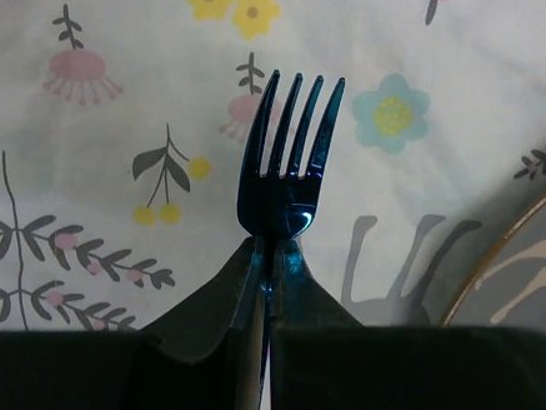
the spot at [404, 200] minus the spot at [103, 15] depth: 24 mm
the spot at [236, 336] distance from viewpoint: 75 mm
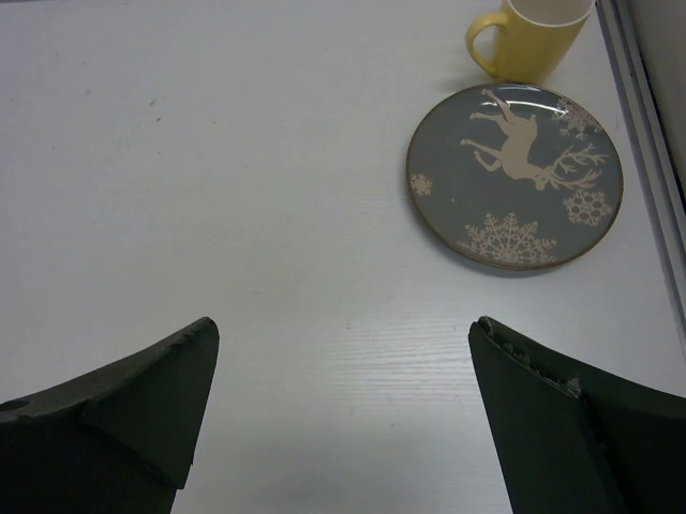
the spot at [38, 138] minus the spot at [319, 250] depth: 65 mm
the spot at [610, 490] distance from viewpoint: 71 mm
